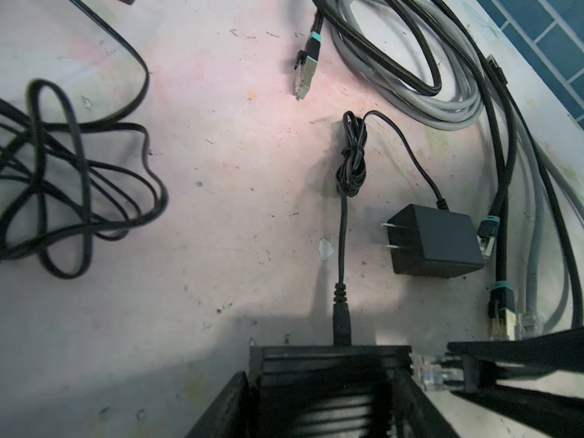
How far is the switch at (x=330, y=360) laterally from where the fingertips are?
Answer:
Something like 0.005 meters to the right.
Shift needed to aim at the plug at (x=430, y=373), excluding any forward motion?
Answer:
Approximately 0.045 meters to the right and 0.001 meters up.
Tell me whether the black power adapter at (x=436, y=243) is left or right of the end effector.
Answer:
My answer: right.
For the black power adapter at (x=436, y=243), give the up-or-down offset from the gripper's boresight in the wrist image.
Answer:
0.023 meters up.
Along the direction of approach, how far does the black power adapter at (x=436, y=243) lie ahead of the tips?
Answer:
Looks like 0.061 meters.
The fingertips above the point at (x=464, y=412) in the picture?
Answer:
Yes.
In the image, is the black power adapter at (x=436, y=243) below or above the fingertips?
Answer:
In the image, the black power adapter at (x=436, y=243) is above the fingertips.
